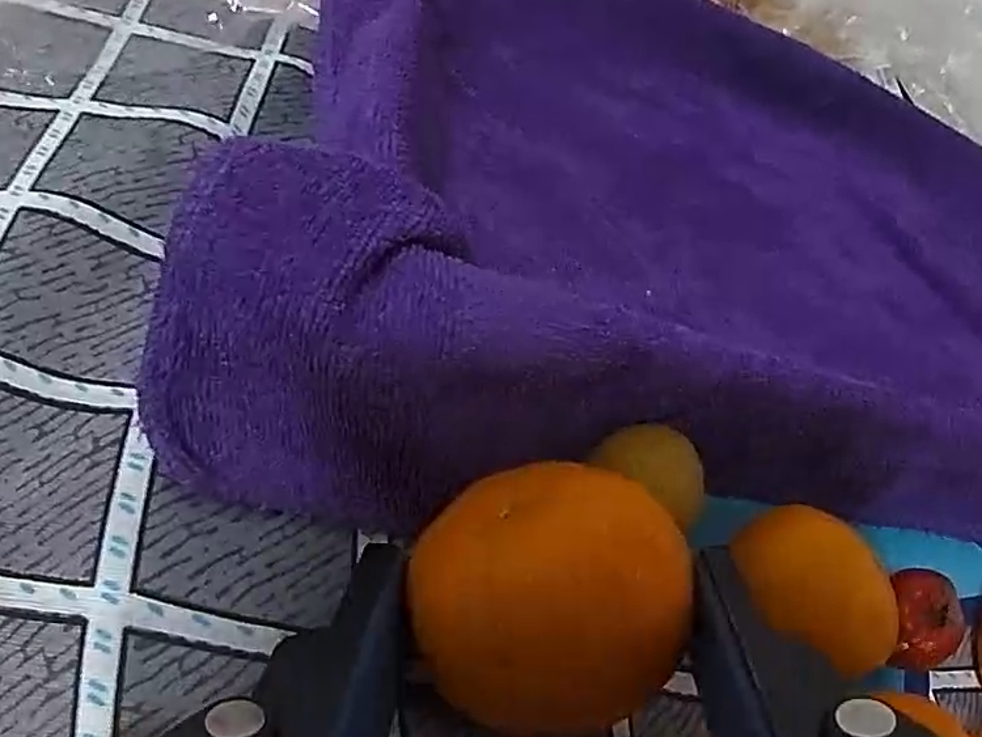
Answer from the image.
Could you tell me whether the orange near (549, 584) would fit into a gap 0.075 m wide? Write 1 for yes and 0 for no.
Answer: 1
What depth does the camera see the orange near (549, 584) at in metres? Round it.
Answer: about 0.10 m
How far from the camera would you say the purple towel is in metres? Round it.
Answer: about 0.22 m
